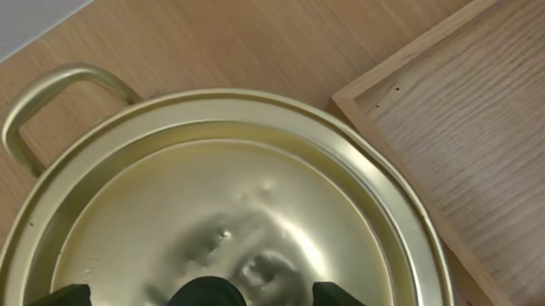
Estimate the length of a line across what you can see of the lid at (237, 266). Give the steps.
True size ≈ 16.6 cm
Edge pixels: (0, 266), (444, 266)
Size in pixels = 444 − 0 = 444 px
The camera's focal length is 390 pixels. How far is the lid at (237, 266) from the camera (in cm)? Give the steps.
Distance = focal length × true size ÷ size in pixels = 390 × 16.6 ÷ 444 = 14.6 cm
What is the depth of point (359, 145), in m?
0.146
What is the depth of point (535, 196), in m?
0.205
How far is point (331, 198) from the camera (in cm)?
14.8
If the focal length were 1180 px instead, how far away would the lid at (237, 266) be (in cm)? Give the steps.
Distance = focal length × true size ÷ size in pixels = 1180 × 16.6 ÷ 444 = 44.1 cm
